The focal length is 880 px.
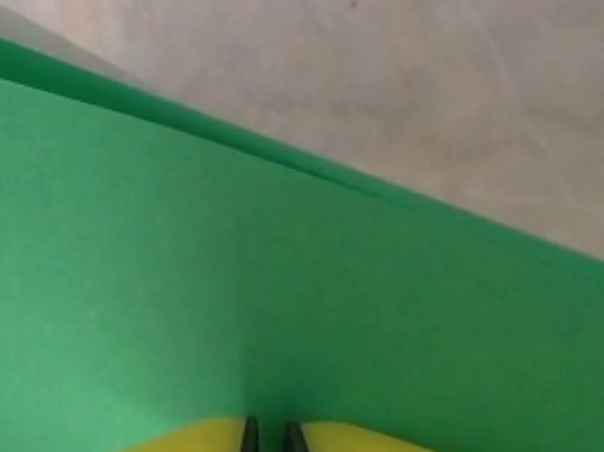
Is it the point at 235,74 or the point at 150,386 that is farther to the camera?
the point at 150,386

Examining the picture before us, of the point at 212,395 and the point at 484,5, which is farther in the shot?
the point at 212,395

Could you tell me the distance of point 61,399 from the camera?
0.354 ft

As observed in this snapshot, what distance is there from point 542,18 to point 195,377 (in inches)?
2.10

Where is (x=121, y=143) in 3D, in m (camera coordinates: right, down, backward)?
(-0.018, -0.008, -0.085)

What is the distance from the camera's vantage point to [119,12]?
0.08 m

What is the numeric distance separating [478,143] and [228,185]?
2.4 centimetres

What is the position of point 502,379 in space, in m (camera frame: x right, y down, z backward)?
(0.017, 0.013, -0.079)

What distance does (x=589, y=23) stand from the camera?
0.06 meters

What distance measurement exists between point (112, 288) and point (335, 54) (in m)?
0.04

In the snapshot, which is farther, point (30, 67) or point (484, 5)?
point (30, 67)

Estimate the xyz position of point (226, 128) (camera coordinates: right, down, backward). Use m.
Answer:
(-0.007, -0.009, -0.080)

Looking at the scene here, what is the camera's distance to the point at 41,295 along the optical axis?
0.10m

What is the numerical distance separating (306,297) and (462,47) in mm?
29

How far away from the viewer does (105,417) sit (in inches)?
4.15

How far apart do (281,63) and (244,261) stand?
0.068 ft

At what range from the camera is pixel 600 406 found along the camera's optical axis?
0.08 meters

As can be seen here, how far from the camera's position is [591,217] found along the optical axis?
0.07 m

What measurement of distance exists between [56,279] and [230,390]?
0.02 m

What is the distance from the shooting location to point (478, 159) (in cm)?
7.1

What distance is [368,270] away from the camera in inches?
3.13
